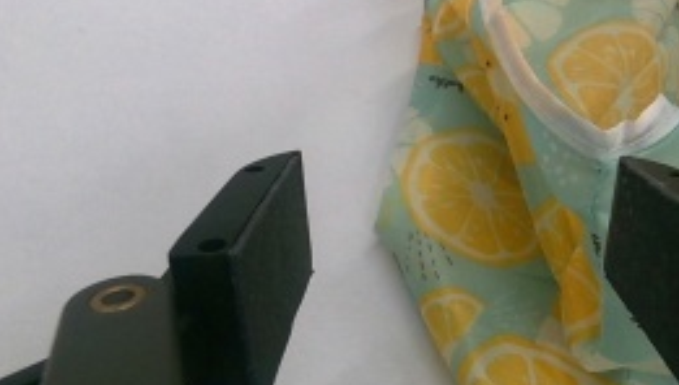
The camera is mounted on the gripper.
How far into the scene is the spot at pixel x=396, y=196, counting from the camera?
17.7cm

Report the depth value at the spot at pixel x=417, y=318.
17.1cm

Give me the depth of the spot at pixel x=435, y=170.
18.1cm

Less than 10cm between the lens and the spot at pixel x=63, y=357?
yes

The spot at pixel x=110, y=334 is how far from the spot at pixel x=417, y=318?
11.5cm

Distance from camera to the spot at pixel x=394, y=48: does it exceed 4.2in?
yes

